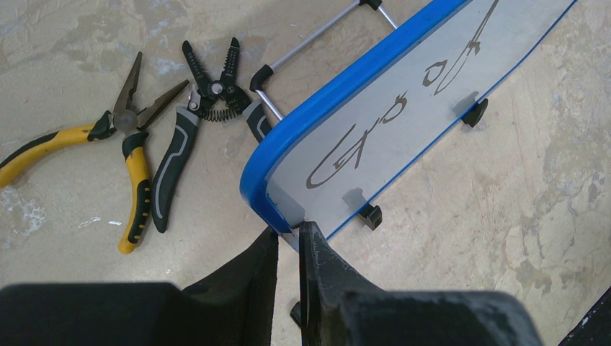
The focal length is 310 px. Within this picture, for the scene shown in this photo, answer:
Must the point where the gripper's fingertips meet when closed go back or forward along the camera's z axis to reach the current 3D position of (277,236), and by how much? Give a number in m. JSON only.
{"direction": "back", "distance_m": 0.018}

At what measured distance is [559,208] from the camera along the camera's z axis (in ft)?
1.11

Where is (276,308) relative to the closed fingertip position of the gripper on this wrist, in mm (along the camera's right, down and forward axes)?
(-22, 93, 125)

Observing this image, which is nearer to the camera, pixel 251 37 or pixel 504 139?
pixel 251 37

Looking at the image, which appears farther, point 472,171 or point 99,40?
point 472,171

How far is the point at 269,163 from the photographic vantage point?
2.72 inches

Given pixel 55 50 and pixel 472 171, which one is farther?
pixel 472 171

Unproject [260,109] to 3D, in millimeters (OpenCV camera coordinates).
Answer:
(-44, -57, 270)

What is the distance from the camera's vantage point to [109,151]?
254 millimetres

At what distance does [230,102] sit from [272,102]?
38 mm

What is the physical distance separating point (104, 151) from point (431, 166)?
11.71 inches

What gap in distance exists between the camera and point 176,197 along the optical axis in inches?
10.31

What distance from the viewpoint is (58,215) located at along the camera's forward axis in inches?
9.59

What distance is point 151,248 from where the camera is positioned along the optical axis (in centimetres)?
25.6

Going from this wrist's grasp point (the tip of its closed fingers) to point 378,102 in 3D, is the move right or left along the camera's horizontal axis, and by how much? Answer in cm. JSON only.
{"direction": "right", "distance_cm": 2.8}

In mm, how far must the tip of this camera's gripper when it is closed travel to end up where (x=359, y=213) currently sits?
135

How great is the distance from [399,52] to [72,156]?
0.905 ft

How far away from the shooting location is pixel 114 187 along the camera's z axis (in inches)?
9.95

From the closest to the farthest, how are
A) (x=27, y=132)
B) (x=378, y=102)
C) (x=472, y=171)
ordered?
(x=378, y=102)
(x=27, y=132)
(x=472, y=171)

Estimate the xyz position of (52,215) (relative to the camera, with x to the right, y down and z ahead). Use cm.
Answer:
(-20.5, 3.2, 24.3)

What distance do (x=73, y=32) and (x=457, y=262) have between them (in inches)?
15.93

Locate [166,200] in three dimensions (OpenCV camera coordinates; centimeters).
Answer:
(-11.7, 2.0, 25.2)

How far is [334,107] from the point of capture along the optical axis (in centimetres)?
7.1

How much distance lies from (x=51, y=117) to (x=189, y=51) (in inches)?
4.81

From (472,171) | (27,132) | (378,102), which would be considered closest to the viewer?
(378,102)

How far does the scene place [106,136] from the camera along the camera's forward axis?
0.25 meters

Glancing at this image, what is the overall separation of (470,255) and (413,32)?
0.980 ft
